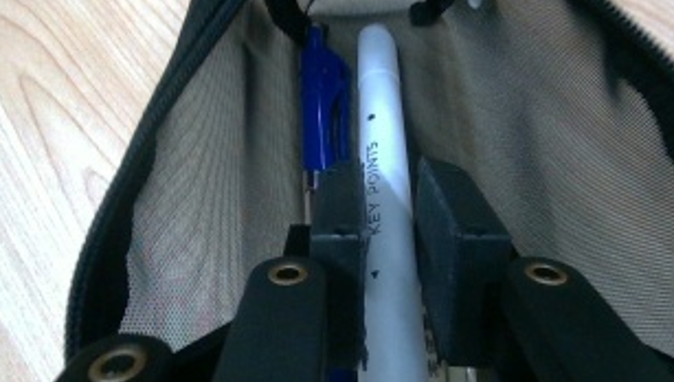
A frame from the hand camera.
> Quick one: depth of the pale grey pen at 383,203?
Looks like 10.3 centimeters.
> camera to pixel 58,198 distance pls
Around 15.9 centimeters.
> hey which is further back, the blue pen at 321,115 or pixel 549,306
The more distant is the blue pen at 321,115.
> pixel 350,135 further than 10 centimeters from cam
yes
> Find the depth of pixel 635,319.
Depth: 13.4 centimeters.
